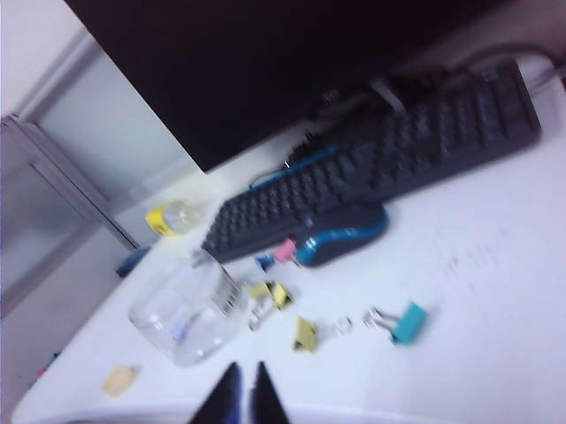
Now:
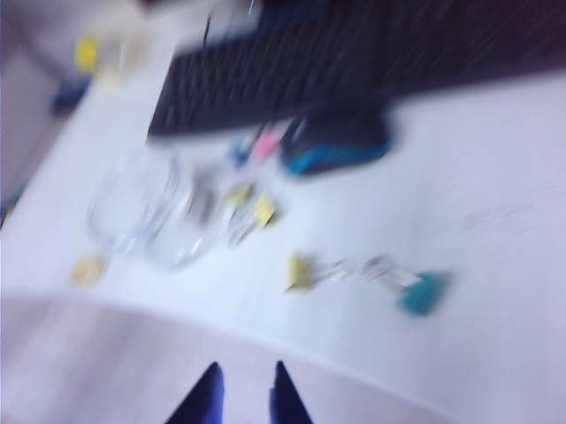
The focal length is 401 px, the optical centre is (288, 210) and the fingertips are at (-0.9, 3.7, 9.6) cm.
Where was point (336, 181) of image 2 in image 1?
[343, 262]
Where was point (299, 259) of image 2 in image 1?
[304, 321]
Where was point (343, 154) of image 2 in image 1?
[344, 235]
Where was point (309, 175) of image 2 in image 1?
[320, 262]
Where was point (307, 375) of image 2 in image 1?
out of view
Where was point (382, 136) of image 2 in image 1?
[376, 218]
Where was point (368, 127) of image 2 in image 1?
[364, 213]
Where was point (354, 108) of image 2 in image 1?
[354, 203]
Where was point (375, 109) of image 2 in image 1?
[374, 202]
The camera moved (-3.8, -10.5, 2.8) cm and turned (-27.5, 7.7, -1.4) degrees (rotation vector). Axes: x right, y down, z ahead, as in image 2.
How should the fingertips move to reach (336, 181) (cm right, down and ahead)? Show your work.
Match in image 1: (343, 262)
Lens distortion: small
Without the rotation = (343, 262) rotated by (27.5, -7.7, 1.4) degrees = (290, 64)
Parallax in y = 64 - 181 = -117 px
Pixels from centre = 64 - 210 = -146 px
Depth = (focal length * move down - pixels from centre * move ahead) / parallax = (401 * (-10.5) - (-146) * 2.8) / (-117) = (-4210.5 - (-408.8)) / (-117) = -3801.7 / (-117) = 32.5 cm
Right of the camera = (x - centre x) * depth / focal length = (336 - 288) * 32.5 / 401 = 3.9 cm
Down from the camera = (y - centre y) * depth / focal length = (181 - 210) * 32.5 / 401 = -2.4 cm
From the fingertips = (right, down, depth) - fingertips = (3.9, -2.4, 32.5) - (-0.9, 3.7, 9.6) = (4.8, -6.1, 22.9) cm
Would the fingertips close on that exact spot? no
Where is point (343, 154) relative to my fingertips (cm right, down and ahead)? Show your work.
Match in image 1: (344, 235)
Lens distortion: small
Without the rotation = (344, 235) rotated by (27.5, -7.7, 1.4) degrees = (293, 33)
Parallax in y = 33 - 154 = -121 px
Pixels from centre = 33 - 210 = -177 px
Depth = (focal length * move down - pixels from centre * move ahead) / parallax = (401 * (-10.5) - (-177) * 2.8) / (-121) = (-4210.5 - (-495.6)) / (-121) = -3714.9 / (-121) = 30.7 cm
Right of the camera = (x - centre x) * depth / focal length = (343 - 288) * 30.7 / 401 = 4.2 cm
Down from the camera = (y - centre y) * depth / focal length = (154 - 210) * 30.7 / 401 = -4.3 cm
From the fingertips = (right, down, depth) - fingertips = (4.2, -4.3, 30.7) - (-0.9, 3.7, 9.6) = (5.1, -8.0, 21.1) cm
Would the fingertips close on that exact spot? no
